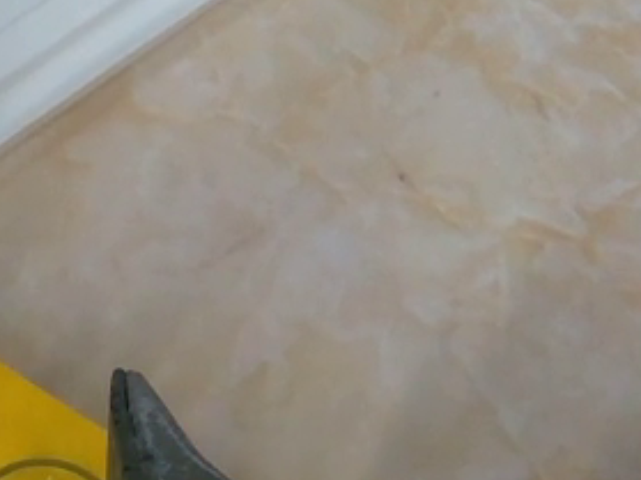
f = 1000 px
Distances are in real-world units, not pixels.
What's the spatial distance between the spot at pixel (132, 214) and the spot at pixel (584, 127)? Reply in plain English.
In the real scene, the spot at pixel (132, 214) and the spot at pixel (584, 127) are separated by 15.9 centimeters, point to point.
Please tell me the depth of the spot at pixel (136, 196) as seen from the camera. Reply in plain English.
Seen from the camera, the spot at pixel (136, 196) lies at a depth of 32.2 centimeters.
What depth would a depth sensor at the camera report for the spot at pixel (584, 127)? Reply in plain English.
From where the picture was taken, the spot at pixel (584, 127) is about 37.1 centimeters away.
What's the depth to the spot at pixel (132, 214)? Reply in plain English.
From the viewpoint of this photo, the spot at pixel (132, 214) is 32.1 centimeters away.
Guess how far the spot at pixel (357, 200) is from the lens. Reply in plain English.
The distance from the camera to the spot at pixel (357, 200) comes out to 34.3 centimeters.
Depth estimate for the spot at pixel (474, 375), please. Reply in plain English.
The distance from the camera to the spot at pixel (474, 375) is 33.9 centimeters.
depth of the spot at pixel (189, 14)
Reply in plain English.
The distance from the camera to the spot at pixel (189, 14) is 32.9 centimeters.
